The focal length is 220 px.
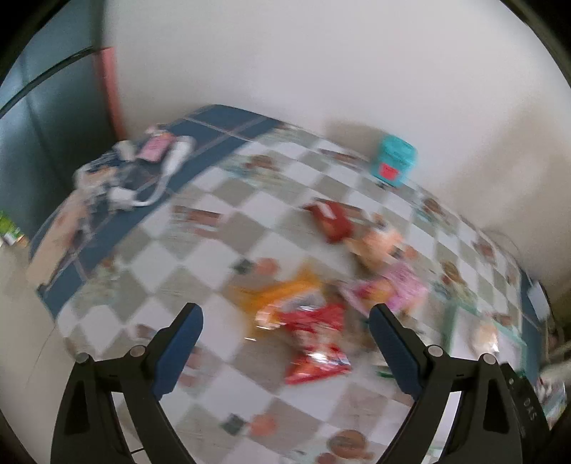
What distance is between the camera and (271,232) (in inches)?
12.58

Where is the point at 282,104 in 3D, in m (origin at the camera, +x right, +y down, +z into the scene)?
(-0.007, -0.377, 0.501)

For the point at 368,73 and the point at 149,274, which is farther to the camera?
the point at 368,73

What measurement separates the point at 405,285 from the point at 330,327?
0.327 feet

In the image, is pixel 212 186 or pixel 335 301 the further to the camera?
pixel 212 186

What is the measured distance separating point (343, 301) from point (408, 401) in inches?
6.71

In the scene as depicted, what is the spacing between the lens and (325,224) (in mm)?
311

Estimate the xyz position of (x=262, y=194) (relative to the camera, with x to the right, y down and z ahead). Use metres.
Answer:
(-0.037, -0.086, 0.362)

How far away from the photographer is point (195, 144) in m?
0.44

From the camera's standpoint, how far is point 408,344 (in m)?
0.07

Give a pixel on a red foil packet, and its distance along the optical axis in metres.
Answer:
(314, 343), 0.197 metres

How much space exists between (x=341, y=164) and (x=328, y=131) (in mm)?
119

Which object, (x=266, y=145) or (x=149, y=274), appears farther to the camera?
(x=266, y=145)

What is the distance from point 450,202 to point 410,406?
1.518 feet

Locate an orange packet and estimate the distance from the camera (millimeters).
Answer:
(282, 296), 219 millimeters

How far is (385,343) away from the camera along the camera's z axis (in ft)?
0.28

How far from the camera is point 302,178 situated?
399 mm

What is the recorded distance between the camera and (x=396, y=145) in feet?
1.22

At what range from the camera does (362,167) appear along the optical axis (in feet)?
1.48
